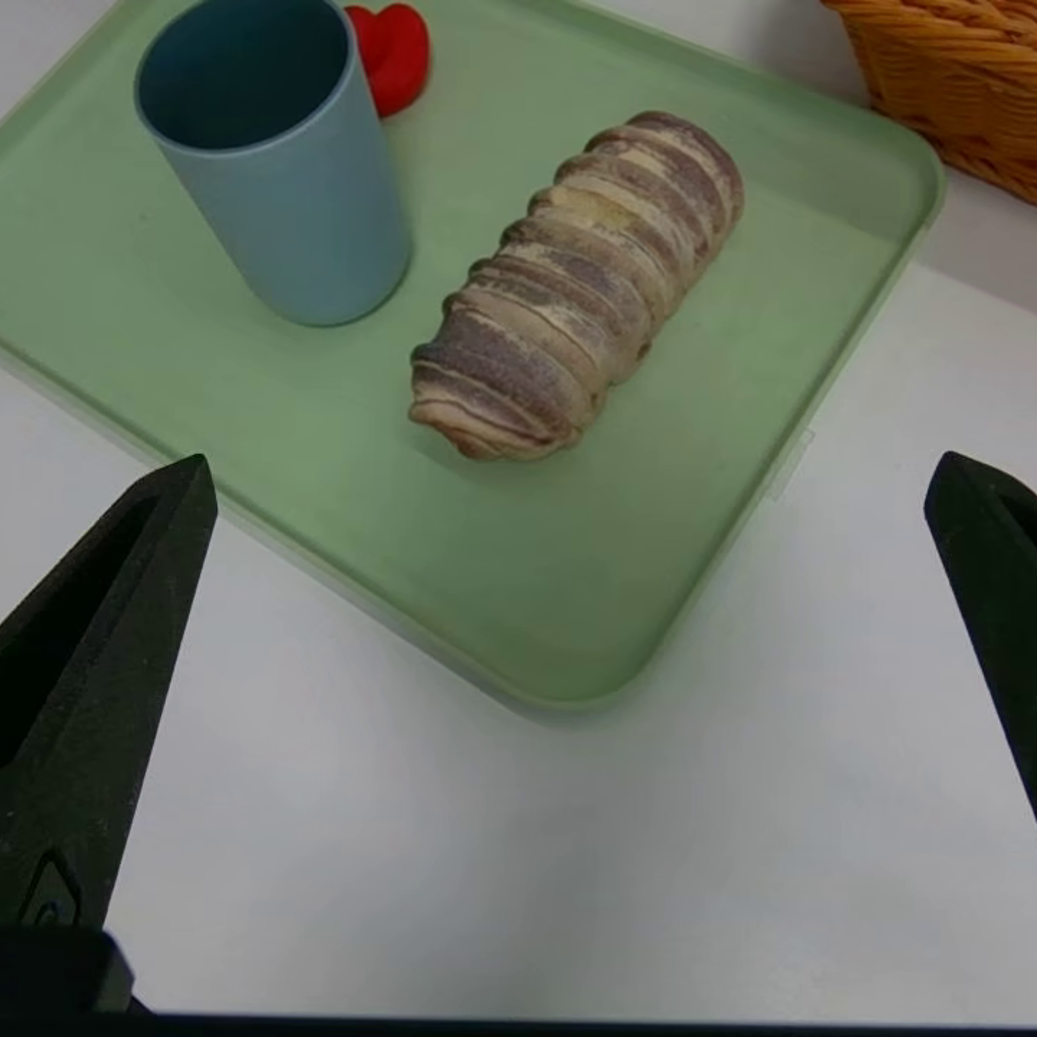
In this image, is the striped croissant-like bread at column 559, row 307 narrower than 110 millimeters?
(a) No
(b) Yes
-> b
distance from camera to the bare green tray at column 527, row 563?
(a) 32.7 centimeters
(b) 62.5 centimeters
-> a
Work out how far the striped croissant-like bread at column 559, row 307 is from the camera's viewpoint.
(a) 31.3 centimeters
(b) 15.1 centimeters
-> a
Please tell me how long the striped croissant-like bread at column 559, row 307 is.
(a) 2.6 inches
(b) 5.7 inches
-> b
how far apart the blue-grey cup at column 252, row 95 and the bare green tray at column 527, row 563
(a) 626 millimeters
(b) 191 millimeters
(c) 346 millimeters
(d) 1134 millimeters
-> b
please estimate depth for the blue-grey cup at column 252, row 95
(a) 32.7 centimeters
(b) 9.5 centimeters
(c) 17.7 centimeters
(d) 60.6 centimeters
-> a
